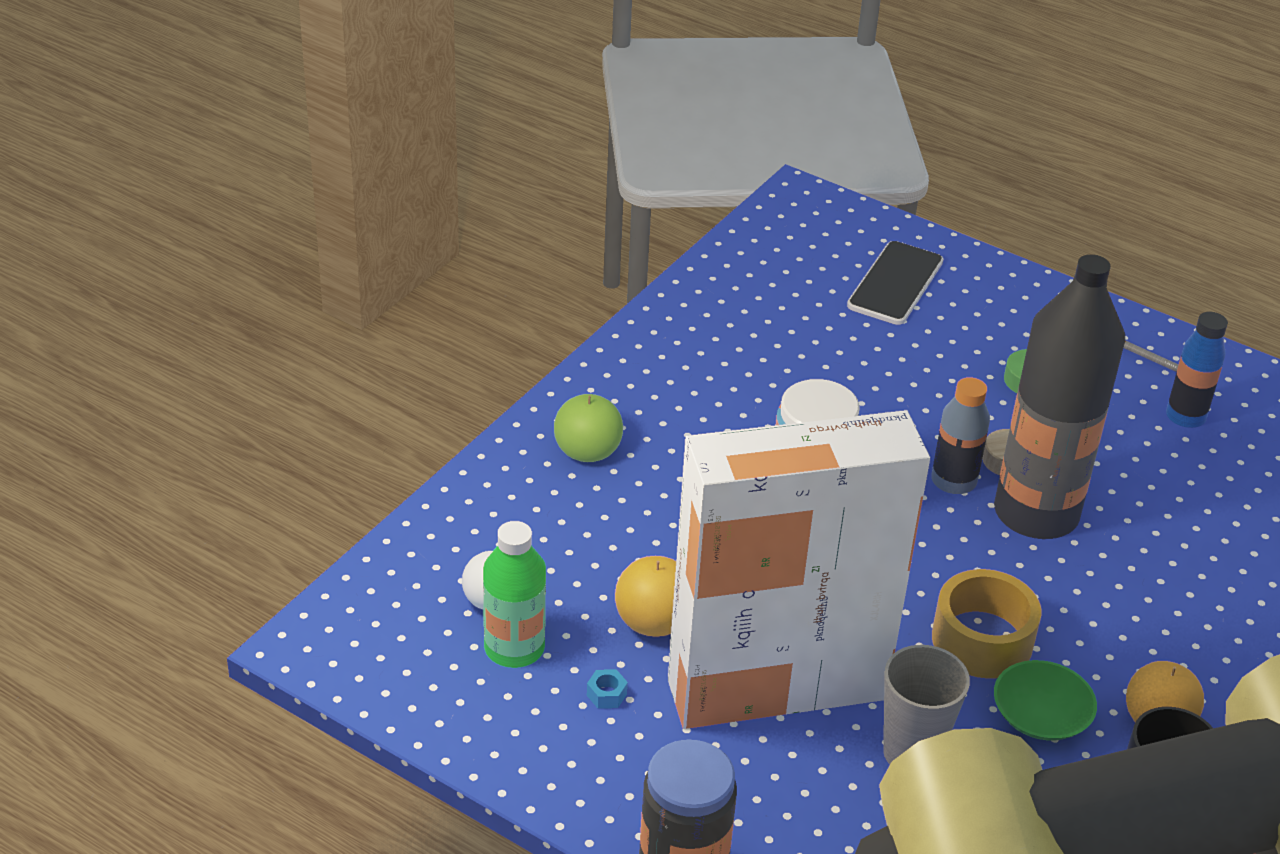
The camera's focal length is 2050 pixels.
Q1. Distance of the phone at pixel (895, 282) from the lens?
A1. The depth is 8ft.

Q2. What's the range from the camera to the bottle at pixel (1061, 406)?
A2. Roughly 6ft from the viewpoint.

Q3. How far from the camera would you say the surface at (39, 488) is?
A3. 10ft.

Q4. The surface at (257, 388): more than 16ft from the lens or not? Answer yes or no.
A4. No.

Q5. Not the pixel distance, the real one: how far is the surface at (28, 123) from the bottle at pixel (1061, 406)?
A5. That's roughly 8ft.

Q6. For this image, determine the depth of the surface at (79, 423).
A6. Depth: 10ft.

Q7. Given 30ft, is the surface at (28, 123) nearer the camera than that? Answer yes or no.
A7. Yes.

